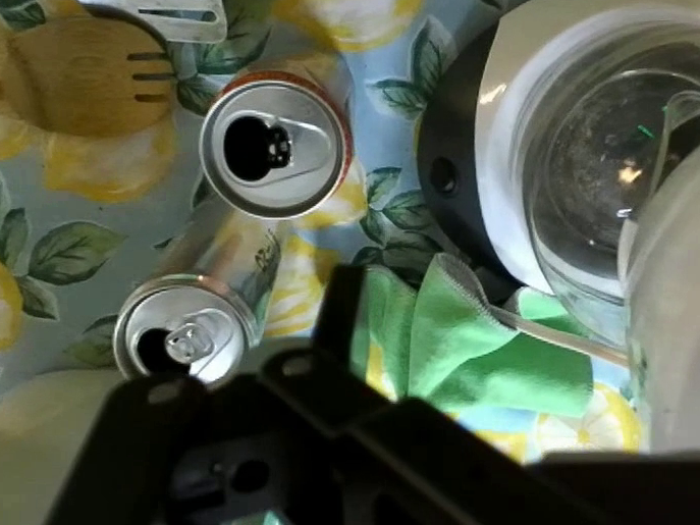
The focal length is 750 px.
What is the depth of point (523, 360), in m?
0.452
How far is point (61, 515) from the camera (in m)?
0.085
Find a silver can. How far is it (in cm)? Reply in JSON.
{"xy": [275, 133], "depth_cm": 27.8}
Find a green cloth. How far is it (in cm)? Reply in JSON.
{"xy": [461, 362], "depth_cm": 42.9}
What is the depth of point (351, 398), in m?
0.106
